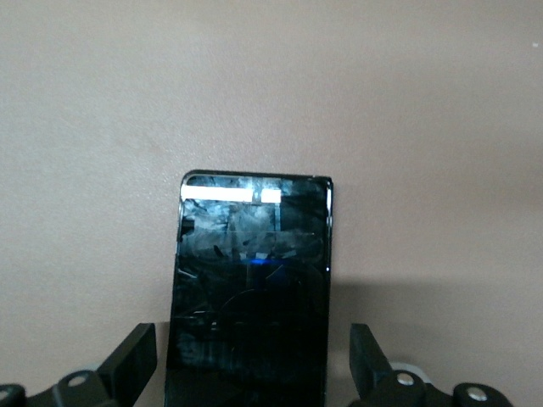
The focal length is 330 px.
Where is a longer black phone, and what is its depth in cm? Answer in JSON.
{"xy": [253, 281], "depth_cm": 14.7}
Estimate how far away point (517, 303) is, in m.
0.161
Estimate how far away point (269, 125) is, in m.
0.165
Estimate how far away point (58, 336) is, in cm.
15.5
